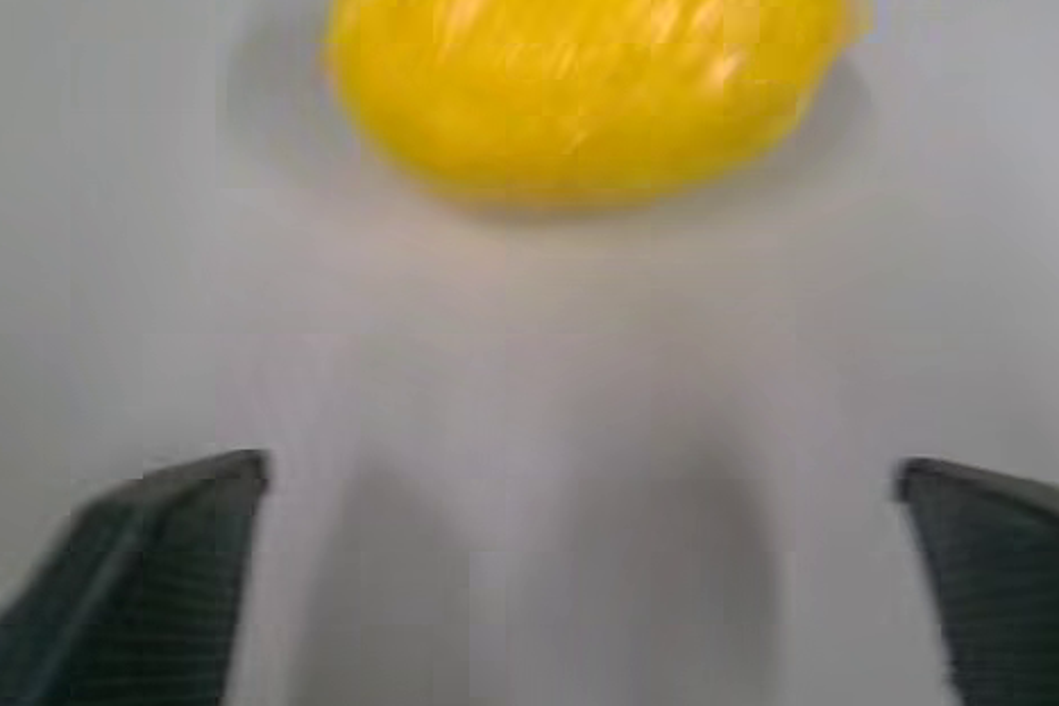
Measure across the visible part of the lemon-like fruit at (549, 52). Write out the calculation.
Actual span ≈ 7.1 cm
Edges: (329, 52), (840, 52)
Span in the image = 840 − 329 = 511 px
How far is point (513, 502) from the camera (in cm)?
12.1
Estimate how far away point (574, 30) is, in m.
0.110
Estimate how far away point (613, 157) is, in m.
0.122
